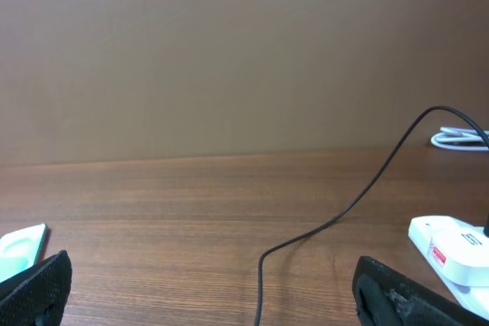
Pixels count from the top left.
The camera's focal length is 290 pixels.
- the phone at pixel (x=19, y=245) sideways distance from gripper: left by 28 cm
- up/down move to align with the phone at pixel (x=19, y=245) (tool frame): down by 21 cm
